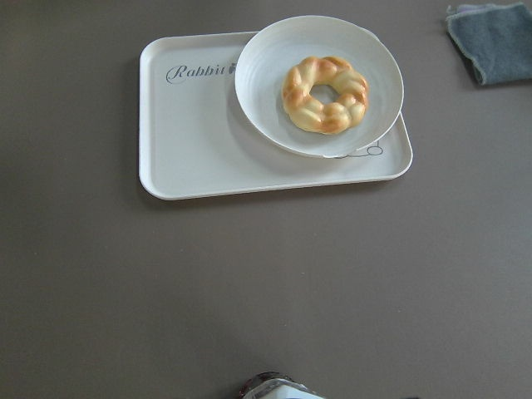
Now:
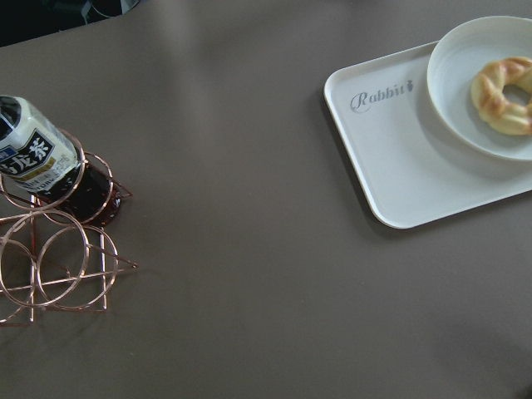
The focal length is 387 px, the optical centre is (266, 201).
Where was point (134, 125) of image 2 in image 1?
out of view
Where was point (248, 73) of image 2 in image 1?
[81, 26]
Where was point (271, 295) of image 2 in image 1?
[8, 241]
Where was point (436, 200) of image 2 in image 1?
[214, 180]
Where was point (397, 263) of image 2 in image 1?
[150, 234]
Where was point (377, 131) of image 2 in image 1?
[182, 103]
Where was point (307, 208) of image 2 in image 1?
[82, 162]
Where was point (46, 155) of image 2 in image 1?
out of view
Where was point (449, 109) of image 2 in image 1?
[258, 96]
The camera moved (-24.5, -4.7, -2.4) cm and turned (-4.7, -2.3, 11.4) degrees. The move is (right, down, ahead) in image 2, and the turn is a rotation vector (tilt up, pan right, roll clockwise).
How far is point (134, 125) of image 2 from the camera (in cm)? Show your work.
Match in image 1: out of view, so can't triangulate
Depth ~ 51.3 cm
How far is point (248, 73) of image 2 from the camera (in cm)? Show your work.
Match in image 1: (81, 26)
Lens distortion: small
Without the rotation = (81, 26) rotated by (4.7, 2.3, -11.4) degrees = (59, 30)
Parallax in x = 59 - 248 = -189 px
Pixels from centre = 59 - 266 = -207 px
Depth = (focal length * move right - pixels from centre * move ahead) / parallax = (387 * (-24.5) - (-207) * (-2.4)) / (-189) = (-9481.5 - 496.8) / (-189) = -9978.3 / (-189) = 52.8 cm
